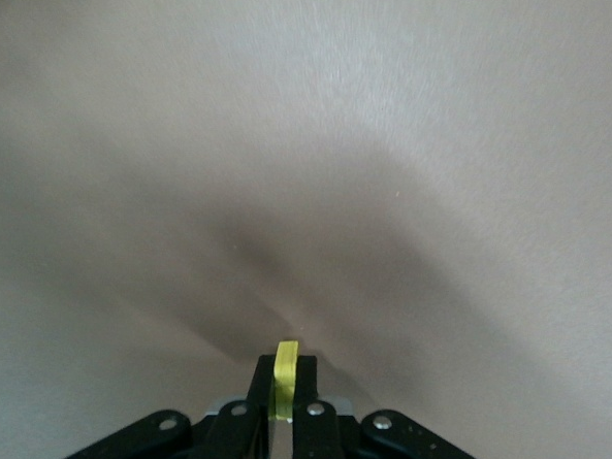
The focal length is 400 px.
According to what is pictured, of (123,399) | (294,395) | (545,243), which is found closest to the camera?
(294,395)

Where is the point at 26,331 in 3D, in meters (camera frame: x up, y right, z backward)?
(-0.046, -0.125, -0.179)

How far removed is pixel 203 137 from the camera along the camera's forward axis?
0.16m

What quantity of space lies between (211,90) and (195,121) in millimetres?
13

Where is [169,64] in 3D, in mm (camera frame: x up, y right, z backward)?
(63, -52, -151)

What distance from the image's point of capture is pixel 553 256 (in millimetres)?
156

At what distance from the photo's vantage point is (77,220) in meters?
0.17

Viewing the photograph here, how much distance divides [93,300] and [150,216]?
0.05 meters

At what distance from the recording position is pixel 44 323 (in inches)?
6.99

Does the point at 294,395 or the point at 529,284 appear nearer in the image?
the point at 294,395

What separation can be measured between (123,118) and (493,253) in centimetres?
15.6

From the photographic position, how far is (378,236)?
0.16 meters

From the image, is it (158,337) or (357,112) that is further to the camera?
(158,337)

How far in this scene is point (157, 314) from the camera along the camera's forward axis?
17.3 centimetres

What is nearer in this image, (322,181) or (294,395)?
(294,395)

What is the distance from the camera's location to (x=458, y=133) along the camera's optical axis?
0.490 feet

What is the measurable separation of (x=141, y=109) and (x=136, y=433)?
0.373 ft

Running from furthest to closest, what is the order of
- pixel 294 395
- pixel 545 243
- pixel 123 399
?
pixel 123 399 → pixel 545 243 → pixel 294 395

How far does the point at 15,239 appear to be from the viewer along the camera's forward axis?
0.558 ft

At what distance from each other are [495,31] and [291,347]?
14.2 cm

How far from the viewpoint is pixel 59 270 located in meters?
0.17

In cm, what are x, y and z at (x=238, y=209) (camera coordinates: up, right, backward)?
(0.8, -2.7, -16.1)
